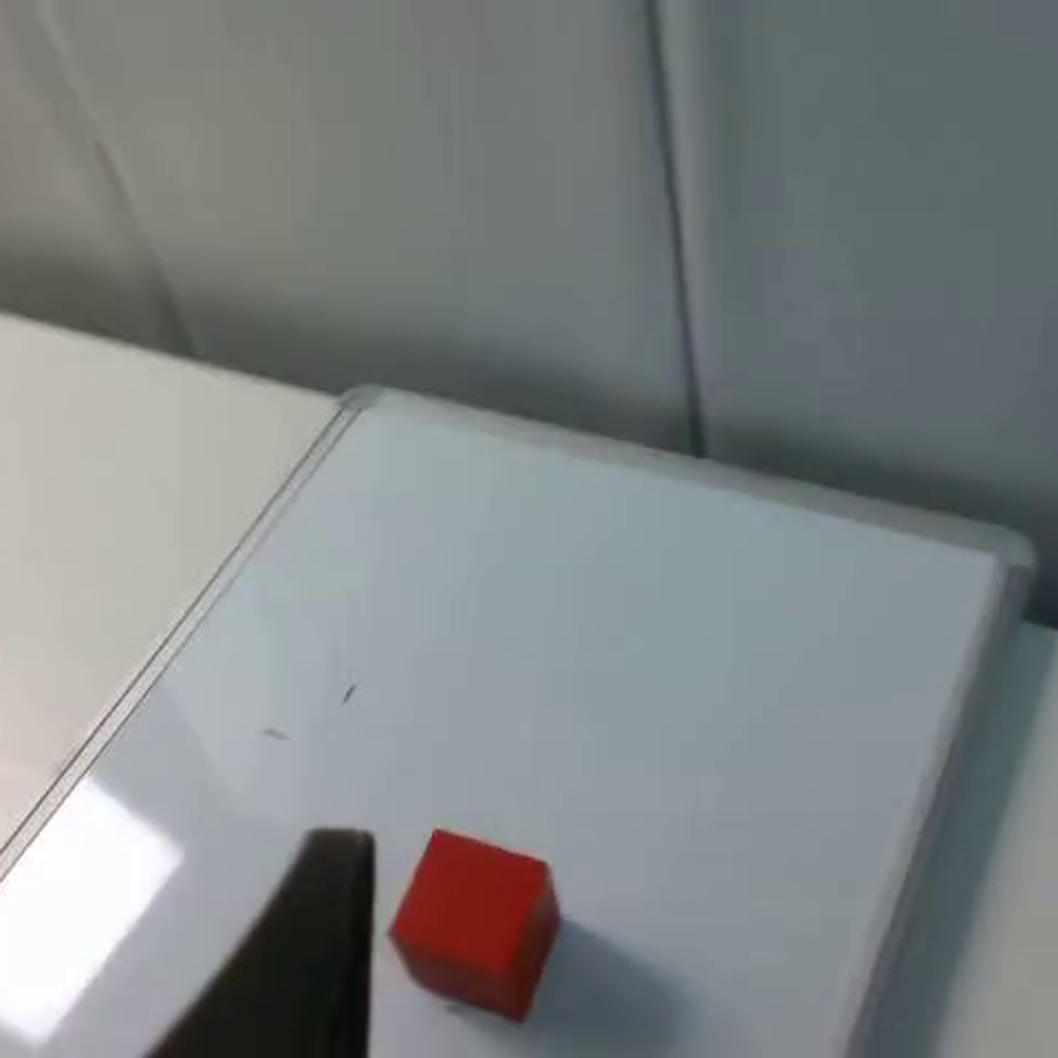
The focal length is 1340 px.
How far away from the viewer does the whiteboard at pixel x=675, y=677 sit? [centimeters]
63.4 centimeters or so.

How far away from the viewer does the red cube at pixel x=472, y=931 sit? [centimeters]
51.4 centimeters or so.

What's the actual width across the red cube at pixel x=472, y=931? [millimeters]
I'd put it at 64 millimeters.

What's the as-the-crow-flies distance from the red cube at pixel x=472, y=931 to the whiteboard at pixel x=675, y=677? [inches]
My estimate is 7.0 inches.

